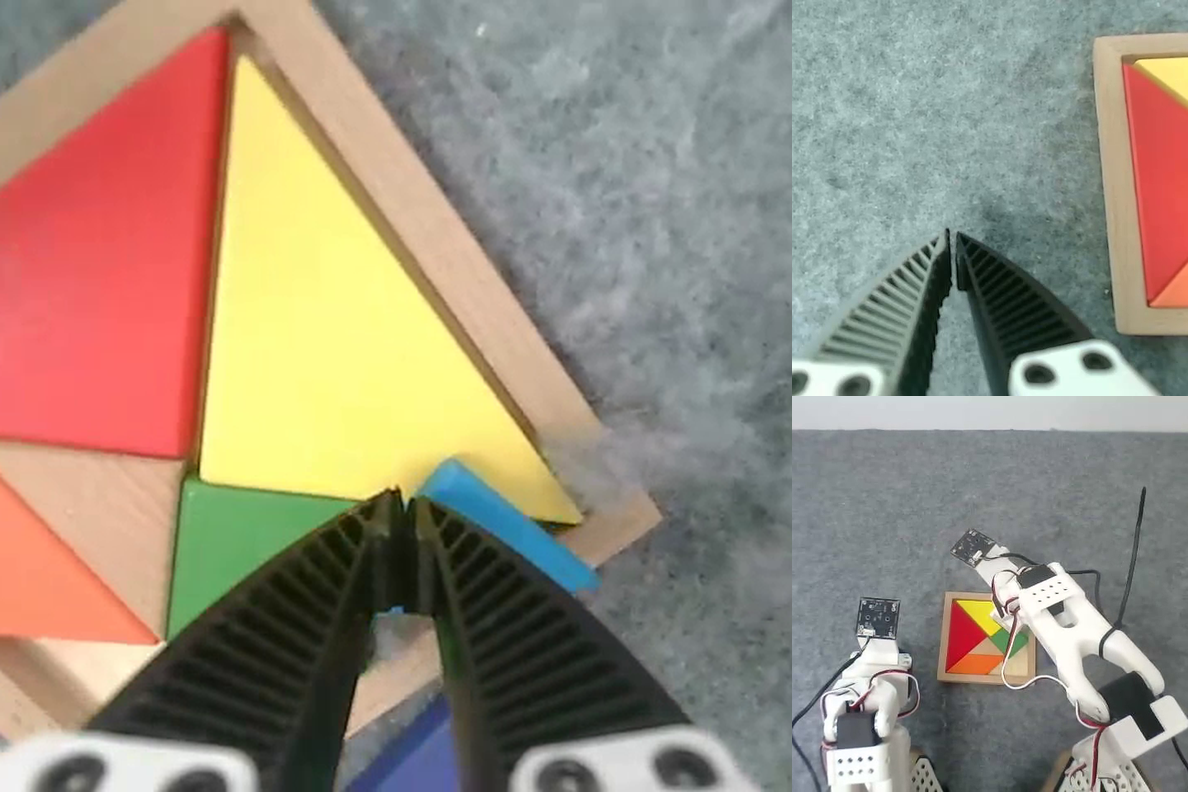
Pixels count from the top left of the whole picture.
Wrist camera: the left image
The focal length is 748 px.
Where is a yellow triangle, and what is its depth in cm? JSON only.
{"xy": [329, 364], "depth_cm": 12.6}
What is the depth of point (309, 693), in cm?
8.5
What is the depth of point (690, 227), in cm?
13.5
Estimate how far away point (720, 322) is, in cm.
14.0
